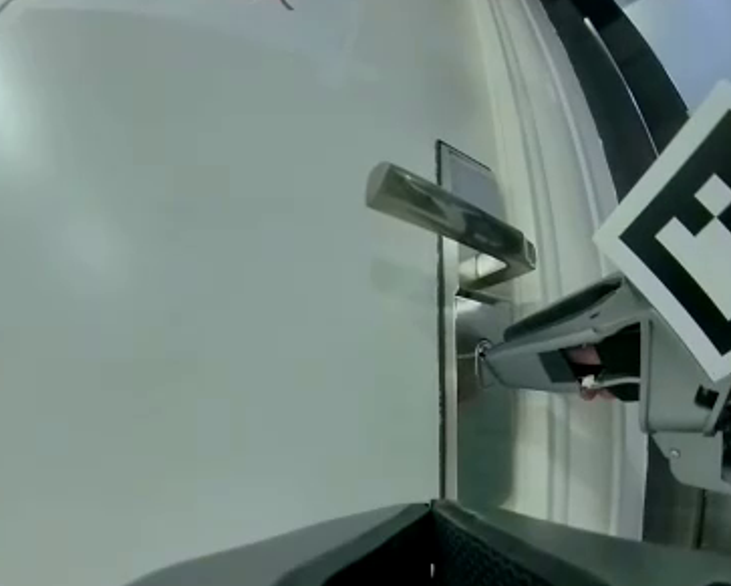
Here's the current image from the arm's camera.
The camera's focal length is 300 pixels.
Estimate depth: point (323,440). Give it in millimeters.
159 mm

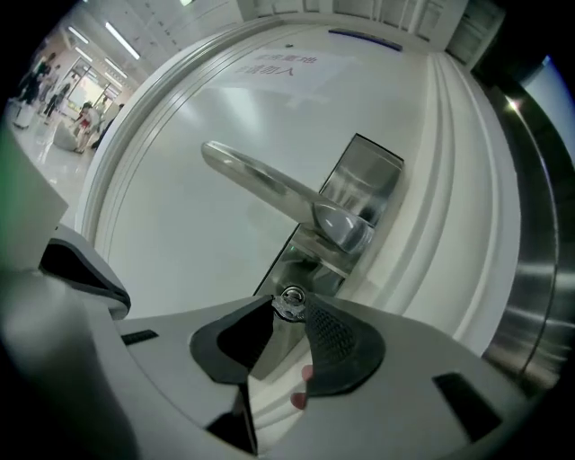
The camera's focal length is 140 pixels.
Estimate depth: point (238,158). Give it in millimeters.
80 mm

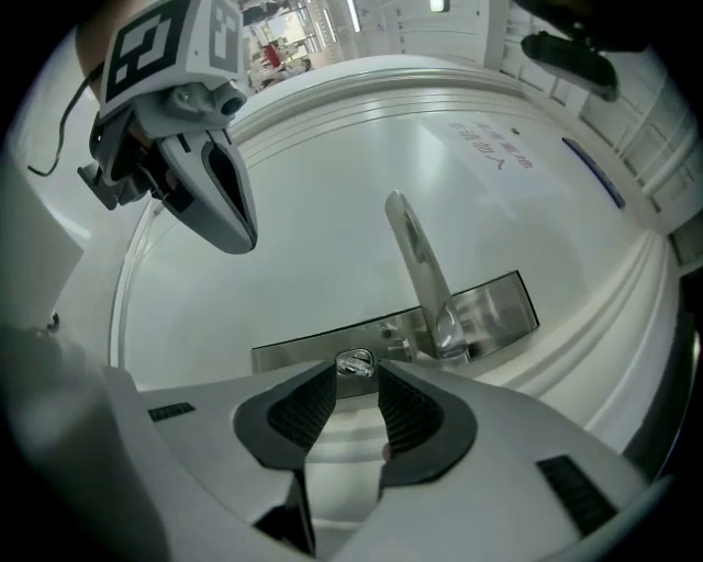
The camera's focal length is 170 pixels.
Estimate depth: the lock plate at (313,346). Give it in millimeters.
168 mm

